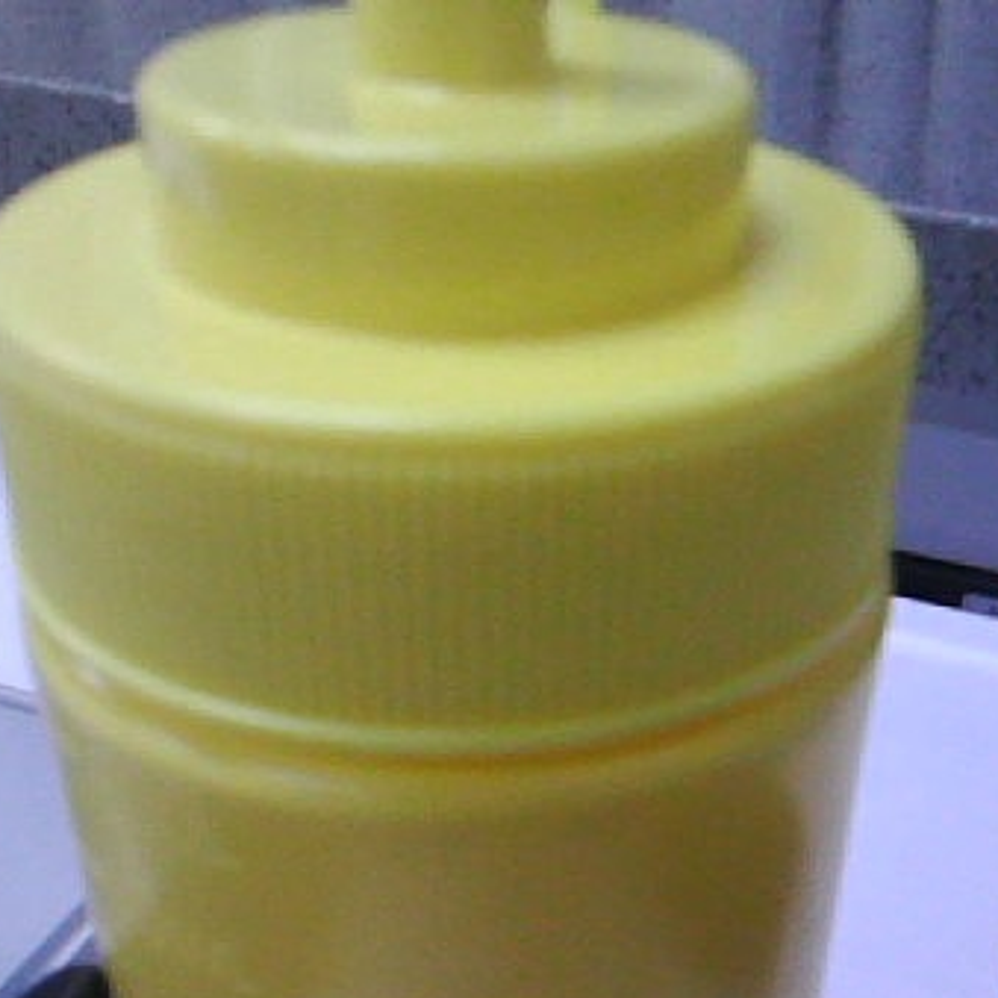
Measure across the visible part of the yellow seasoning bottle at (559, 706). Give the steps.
Actual size ≈ 5.8 cm
Endpoints: (51, 706), (864, 706)
Size in pixels = 864 - 51 = 813 px
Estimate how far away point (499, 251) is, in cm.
7.9
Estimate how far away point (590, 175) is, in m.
0.08
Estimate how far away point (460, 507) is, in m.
0.08
